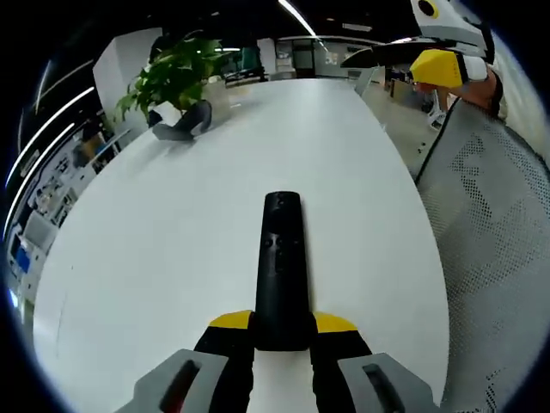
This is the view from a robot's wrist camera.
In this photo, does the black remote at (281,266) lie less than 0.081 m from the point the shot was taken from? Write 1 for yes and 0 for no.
0
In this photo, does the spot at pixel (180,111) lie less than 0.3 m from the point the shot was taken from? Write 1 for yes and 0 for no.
0
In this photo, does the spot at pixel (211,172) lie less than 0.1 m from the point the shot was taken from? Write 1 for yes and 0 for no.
0
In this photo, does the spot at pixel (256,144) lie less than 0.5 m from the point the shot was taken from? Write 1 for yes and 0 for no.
1
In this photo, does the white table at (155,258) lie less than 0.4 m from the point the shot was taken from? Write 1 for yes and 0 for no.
1
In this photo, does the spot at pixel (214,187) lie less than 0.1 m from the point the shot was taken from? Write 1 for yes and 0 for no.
0
